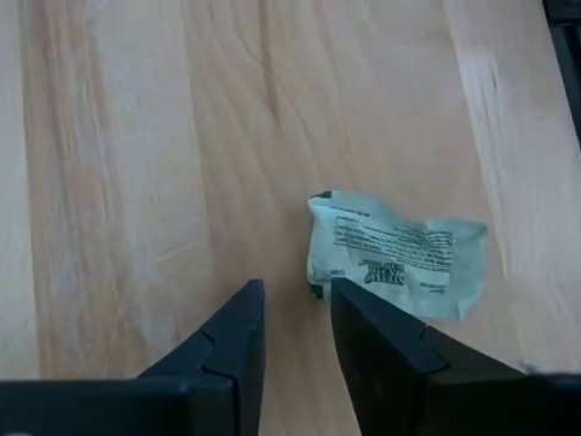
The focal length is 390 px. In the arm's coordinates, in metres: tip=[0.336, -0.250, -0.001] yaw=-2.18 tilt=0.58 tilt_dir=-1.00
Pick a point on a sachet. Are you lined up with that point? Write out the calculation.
Sachet: at (318, 281)
Where the gripper would land: (293, 290)
Error right in the picture ≈ 0.005 m
Error up in the picture ≈ 0.003 m
Picture right, in the arm's axes = (cos(yaw), sin(yaw)) = (cos(-2.18), sin(-2.18)) = (-0.572, -0.820)
Picture up, in the arm's axes = (-sin(yaw), cos(yaw)) = (0.820, -0.572)
Move = error right × picture right + error up × picture up = 0.005 × (-0.572, -0.820) + 0.003 × (0.820, -0.572) = (0.000, -0.006) m
Goal = tip + move = (0.336, -0.250) + (0.000, -0.006) = (0.336, -0.256) m
Distance to move = √(0.000² + (-0.006)²) = 0.006 m
Lined up (within 0.02 m)? 0.006 < 0.02, so yes
